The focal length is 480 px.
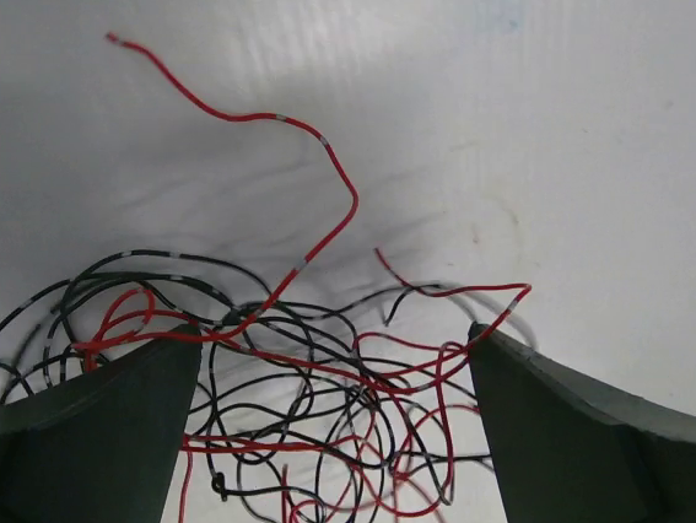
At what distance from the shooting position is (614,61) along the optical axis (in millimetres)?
158

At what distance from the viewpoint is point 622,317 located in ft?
0.735

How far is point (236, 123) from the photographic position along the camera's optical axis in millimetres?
128

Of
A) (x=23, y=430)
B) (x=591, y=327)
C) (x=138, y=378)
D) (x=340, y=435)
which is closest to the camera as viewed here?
(x=23, y=430)

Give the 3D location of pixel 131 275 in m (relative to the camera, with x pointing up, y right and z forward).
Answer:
(-0.004, -0.061, 0.135)

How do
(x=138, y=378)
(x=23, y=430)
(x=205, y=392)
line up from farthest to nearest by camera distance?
(x=205, y=392) > (x=138, y=378) > (x=23, y=430)

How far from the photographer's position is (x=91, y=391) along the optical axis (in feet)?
0.293

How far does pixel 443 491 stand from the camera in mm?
241

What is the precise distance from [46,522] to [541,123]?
0.165m

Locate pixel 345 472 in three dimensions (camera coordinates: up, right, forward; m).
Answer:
(-0.093, -0.001, 0.210)

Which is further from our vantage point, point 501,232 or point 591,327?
point 591,327

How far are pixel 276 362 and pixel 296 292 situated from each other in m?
0.028

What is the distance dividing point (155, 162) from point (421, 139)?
0.077 metres

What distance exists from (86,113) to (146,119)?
1.4 cm

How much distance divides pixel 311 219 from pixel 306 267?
0.054 ft

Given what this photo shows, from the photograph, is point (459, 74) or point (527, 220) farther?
point (527, 220)

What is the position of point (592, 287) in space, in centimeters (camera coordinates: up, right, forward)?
(-1.1, 10.5, 20.7)

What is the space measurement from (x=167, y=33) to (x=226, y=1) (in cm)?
1.6

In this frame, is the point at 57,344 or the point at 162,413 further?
the point at 57,344

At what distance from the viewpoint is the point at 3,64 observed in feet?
0.345

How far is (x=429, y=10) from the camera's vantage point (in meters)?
0.131

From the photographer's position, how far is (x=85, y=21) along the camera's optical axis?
0.107 metres

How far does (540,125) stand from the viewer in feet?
0.526
